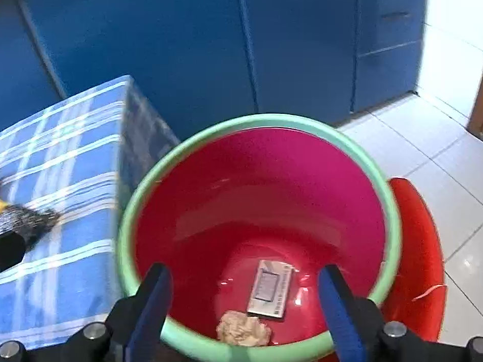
Q1. Would denying that the crumpled paper ball at (x=242, y=328) is to the left of the red stool at (x=418, y=260) be a mistake?
A1. Yes

Q2. Suppose a cable pulls the crumpled paper ball at (x=242, y=328) and the red stool at (x=418, y=260) toward the lens at the same speed. Does the red stool at (x=418, y=260) arrive first?
A2. Yes

Q3. If a scanner read the photo column by column starting from the left, which would it reach first: the crumpled paper ball at (x=242, y=328) or the red stool at (x=418, y=260)?
A3. The crumpled paper ball

Q4. In a re-render with exponential distance fog, which would show weaker contrast, the red stool at (x=418, y=260) or the crumpled paper ball at (x=242, y=328)?
A4. The crumpled paper ball

